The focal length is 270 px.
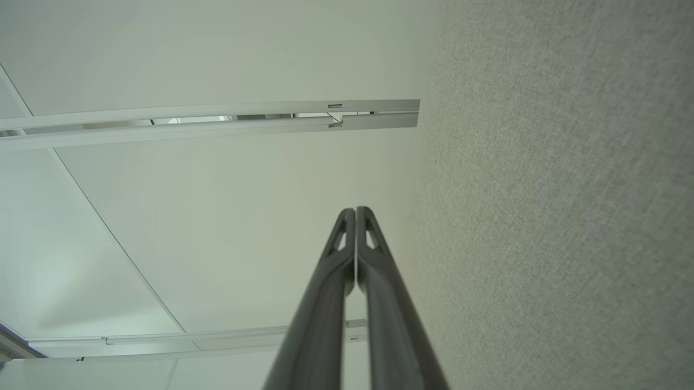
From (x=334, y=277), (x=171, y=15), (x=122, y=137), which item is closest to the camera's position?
(x=334, y=277)

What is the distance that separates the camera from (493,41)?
0.193 meters

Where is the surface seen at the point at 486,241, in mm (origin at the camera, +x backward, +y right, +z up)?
(-211, 112, -38)

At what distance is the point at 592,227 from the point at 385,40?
2.002 ft

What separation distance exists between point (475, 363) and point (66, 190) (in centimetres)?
111.0

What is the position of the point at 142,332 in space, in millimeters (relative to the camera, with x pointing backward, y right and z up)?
(-1254, -981, -668)

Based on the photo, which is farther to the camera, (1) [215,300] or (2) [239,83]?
(1) [215,300]

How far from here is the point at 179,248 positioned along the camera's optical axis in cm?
94.9

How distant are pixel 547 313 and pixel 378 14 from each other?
0.634 m

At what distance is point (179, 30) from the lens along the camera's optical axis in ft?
1.883

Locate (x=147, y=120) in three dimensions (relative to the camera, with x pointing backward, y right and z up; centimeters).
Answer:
(-68.2, -51.5, 19.1)

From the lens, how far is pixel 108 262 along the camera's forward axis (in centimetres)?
95.8

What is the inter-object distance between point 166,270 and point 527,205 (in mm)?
1197

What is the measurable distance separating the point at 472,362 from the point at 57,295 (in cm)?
155.7

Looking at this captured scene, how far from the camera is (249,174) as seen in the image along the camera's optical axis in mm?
793

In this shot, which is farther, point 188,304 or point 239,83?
point 188,304

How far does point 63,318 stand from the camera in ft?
3.732

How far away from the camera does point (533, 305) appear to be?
0.547 feet

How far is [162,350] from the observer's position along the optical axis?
4.216ft

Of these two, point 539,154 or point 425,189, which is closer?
point 539,154

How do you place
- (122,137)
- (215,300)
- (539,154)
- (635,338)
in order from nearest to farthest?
(635,338)
(539,154)
(122,137)
(215,300)

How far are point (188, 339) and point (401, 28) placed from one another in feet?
5.122

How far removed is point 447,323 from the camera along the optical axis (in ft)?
0.945
